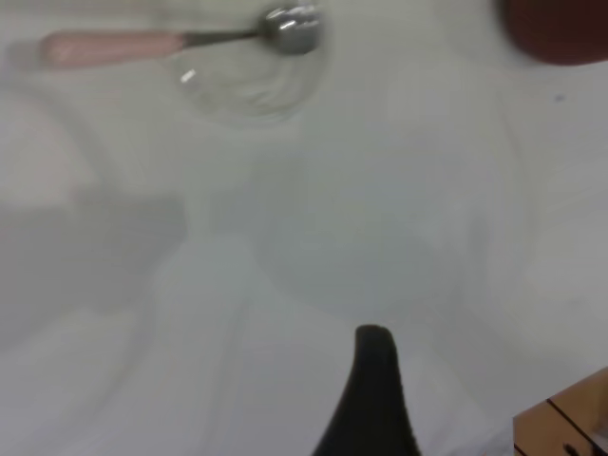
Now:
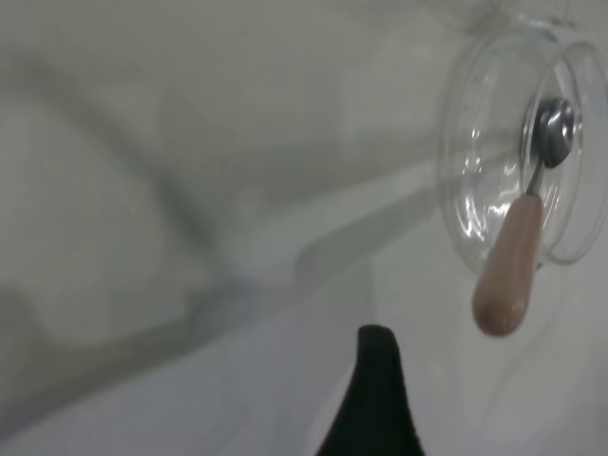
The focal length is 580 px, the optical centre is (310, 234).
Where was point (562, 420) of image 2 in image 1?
[347, 285]
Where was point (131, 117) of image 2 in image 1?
out of view
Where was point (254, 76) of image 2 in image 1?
out of view
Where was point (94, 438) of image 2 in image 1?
out of view
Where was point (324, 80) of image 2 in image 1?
out of view
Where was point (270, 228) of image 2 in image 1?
[8, 35]
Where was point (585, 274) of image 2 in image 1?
[382, 170]
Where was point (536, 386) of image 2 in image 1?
[308, 242]
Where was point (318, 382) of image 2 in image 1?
[47, 150]
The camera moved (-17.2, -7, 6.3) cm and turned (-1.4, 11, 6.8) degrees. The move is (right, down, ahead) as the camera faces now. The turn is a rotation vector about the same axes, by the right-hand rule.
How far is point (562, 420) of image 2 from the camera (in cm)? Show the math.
In image 1: (347, 285)
Lens distortion: small
Without the rotation = (347, 285) rotated by (1.4, -11, -6.8) degrees = (240, 273)
Disparity in x = 240 - 562 = -322 px
Pixels from centre = 240 - 310 = -70 px
Depth = (focal length * move right - pixels from centre * move ahead) / disparity = (580 * (-17.2) - (-70) * 6.3) / (-322) = (-9976 - (-441)) / (-322) = -9535 / (-322) = 29.6 cm
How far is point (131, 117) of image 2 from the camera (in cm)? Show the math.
In image 1: out of view, so can't triangulate
Depth ~ 12.5 cm
